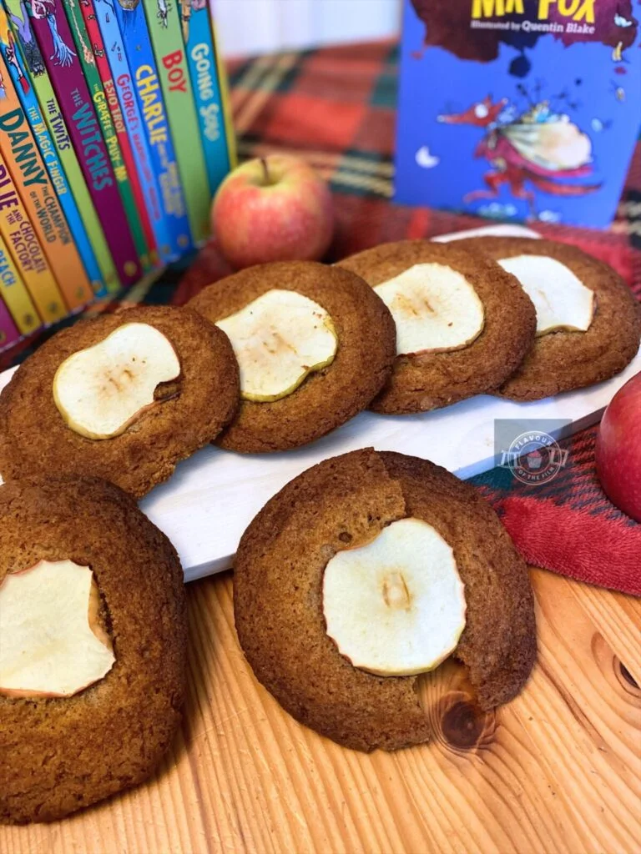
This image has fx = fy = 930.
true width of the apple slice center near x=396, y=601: 5.1 centimetres
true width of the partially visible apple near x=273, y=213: 6.0 centimetres
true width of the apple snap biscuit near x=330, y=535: 10.6 centimetres
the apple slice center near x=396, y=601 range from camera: 32.3 centimetres
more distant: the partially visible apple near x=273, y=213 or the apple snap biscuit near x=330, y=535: the partially visible apple
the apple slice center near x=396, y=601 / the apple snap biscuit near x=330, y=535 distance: 3.3 centimetres
